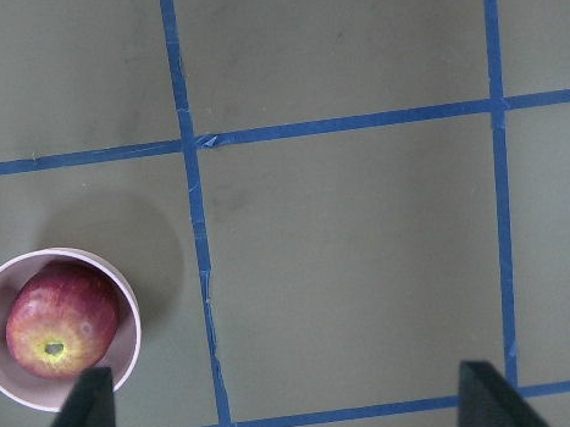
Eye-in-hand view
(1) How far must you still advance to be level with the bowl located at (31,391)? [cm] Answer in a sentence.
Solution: The bowl located at (31,391) lies ahead of the gripper tips, along the gripper axis, by 23.7 centimeters.
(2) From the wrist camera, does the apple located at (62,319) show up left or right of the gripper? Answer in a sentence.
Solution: The lateral correction needed for the apple located at (62,319) is to the left.
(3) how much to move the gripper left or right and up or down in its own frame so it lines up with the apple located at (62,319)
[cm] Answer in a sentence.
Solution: The alignment correction needed for the apple located at (62,319) in the gripper's own frame is 13.2 centimeters left and 6.1 centimeters down.
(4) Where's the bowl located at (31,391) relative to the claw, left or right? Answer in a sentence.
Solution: In the photo, the bowl located at (31,391) is found to the left of the gripper.
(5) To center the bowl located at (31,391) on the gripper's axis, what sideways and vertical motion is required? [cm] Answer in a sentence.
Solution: To center the bowl located at (31,391) on the tool axis, the gripper moves 16.6 centimeters left and 12.6 centimeters down.
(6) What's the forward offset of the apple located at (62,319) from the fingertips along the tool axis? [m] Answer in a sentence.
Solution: The fingertips would draw even with the apple located at (62,319) after a forward move of 0.210 meters.
